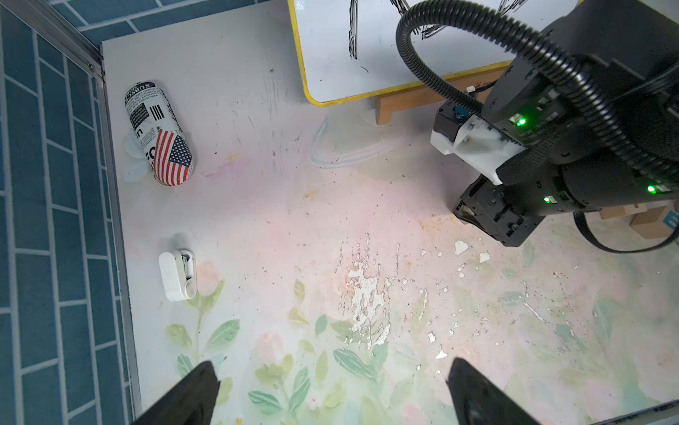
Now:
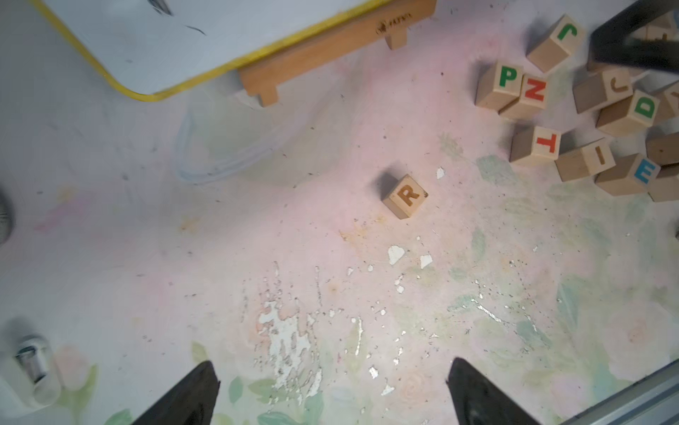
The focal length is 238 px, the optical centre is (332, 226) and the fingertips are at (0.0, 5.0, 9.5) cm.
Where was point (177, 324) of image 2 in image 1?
[287, 263]
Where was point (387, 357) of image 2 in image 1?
[444, 327]
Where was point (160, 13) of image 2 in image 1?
[351, 57]
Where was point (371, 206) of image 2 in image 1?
[445, 208]
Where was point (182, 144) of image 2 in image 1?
[317, 139]
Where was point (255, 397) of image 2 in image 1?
[335, 334]
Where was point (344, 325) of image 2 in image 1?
[413, 293]
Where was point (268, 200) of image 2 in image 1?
[370, 189]
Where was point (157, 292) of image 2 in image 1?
[278, 237]
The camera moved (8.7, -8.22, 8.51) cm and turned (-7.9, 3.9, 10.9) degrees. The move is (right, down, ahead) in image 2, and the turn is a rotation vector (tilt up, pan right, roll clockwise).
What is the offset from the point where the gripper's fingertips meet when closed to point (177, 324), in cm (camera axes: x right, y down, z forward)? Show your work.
In image 1: (287, 263)
Lens distortion: small
Corrected for the turn = (287, 263) rotated by (7.9, -3.9, -10.9) degrees = (276, 240)
Parallax in x = 276 − 177 = 99 px
Pixels from centre = 276 − 332 = -56 px
Depth = (focal length × move right − pixels from centre × move ahead) ÷ parallax = (238 × 8.7 − (-56) × 8.51) ÷ 99 = (2070.6 − (-476.56)) ÷ 99 = 2547.16 ÷ 99 = 25.7 cm
Right of the camera ≈ -16.6 cm
Down from the camera ≈ 9.8 cm
Offset = (right, down, depth) − fingertips = (-16.6, 9.8, 25.7) − (0.0, 5.0, 9.5) = (-16.6, 4.8, 16.2) cm
Would closing now pinch that exact spot? no
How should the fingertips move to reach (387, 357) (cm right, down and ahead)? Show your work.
In image 1: (444, 327)
Lens distortion: small
Corrected for the turn = (444, 327) rotated by (7.9, -3.9, -10.9) degrees = (434, 268)
Parallax in y = 268 − 357 = -89 px
Pixels from centre = 268 − 226 = 42 px
Depth = (focal length × move down − pixels from centre × move ahead) ÷ parallax = (238 × (-8.22) − 42 × 8.51) ÷ (-89) = (-1956.36 − 357.42) ÷ (-89) = -2313.78 ÷ (-89) = 26.0 cm
Right of the camera ≈ 6.1 cm
Down from the camera ≈ 13.2 cm
Offset = (right, down, depth) − fingertips = (6.1, 13.2, 26.0) − (0.0, 5.0, 9.5) = (6.1, 8.2, 16.5) cm
Would closing now pinch that exact spot? no
